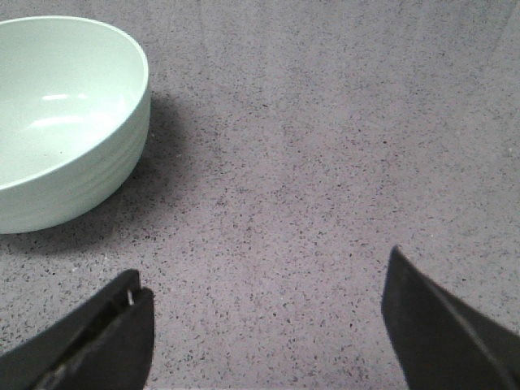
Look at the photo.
**Which way must you shift to be aligned with the bowl at (75,97): left or right?**
Left.

**how far forward along the tool axis is the bowl at (75,97) relative to the finger tips
A rough figure will do.**
28 centimeters.

